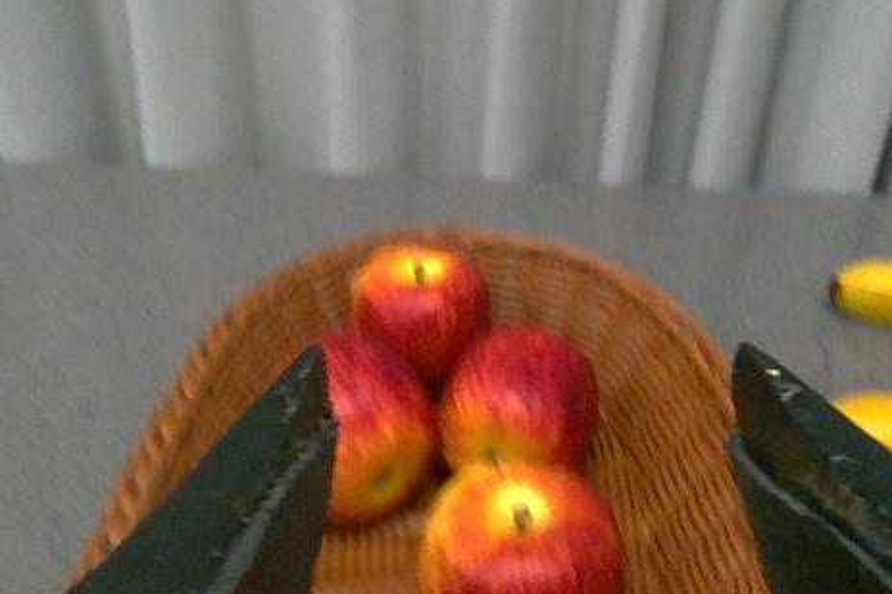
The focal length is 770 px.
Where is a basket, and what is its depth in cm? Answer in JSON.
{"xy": [696, 587], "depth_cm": 28.2}
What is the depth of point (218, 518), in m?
0.067
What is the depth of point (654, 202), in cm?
62.9
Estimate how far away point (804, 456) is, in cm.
7.8
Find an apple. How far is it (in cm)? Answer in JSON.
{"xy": [520, 562], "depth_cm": 23.2}
